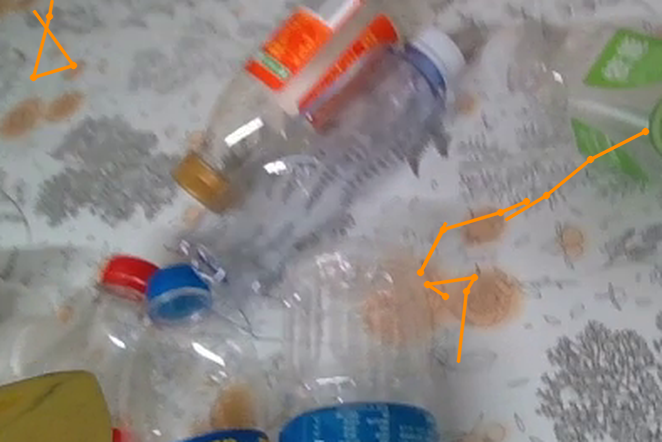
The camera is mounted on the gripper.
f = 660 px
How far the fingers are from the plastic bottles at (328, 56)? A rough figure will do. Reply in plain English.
Around 12 inches to the plastic bottles at (328, 56).
